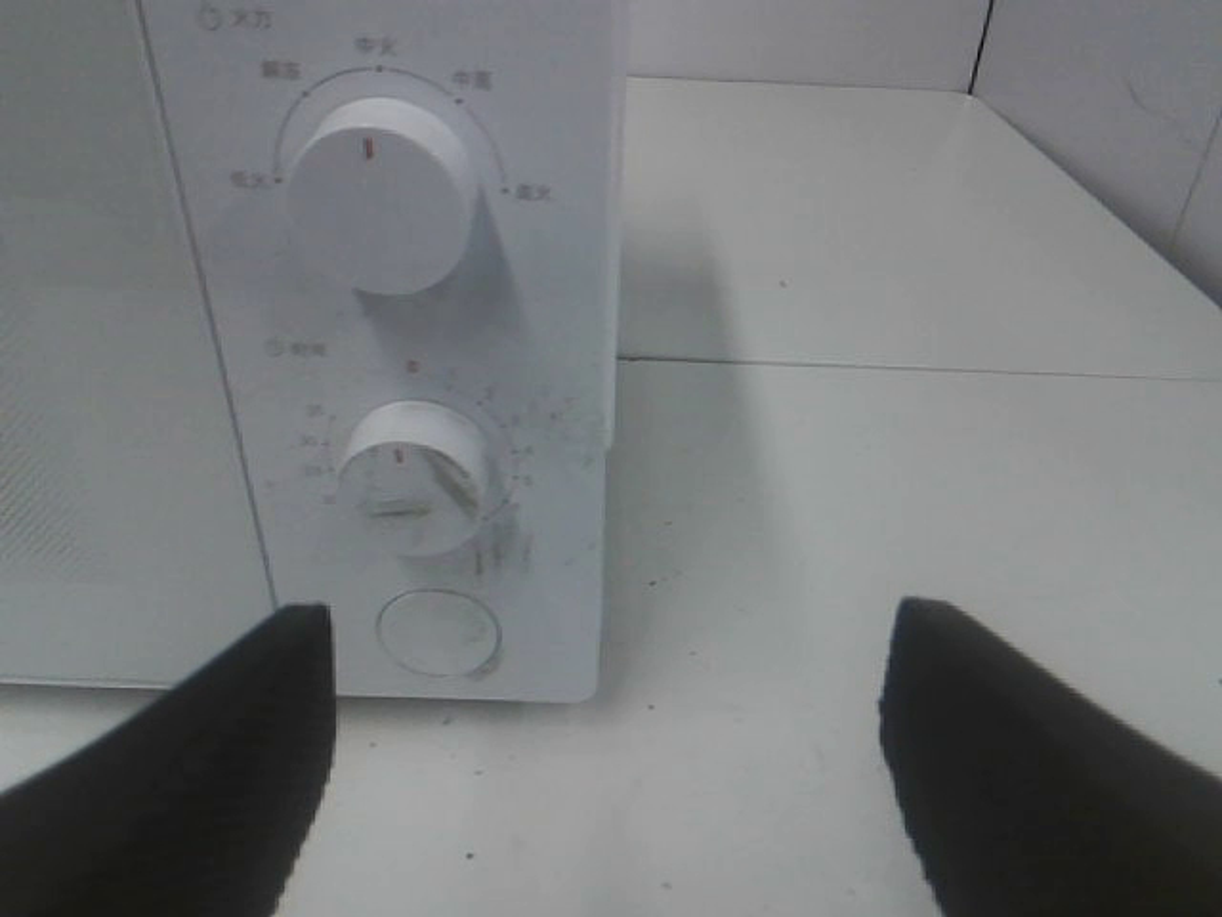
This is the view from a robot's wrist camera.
- the round button located at <434, 631> width: 3.5 centimeters
- the round button located at <434, 631> distance to camera: 28.1 centimeters
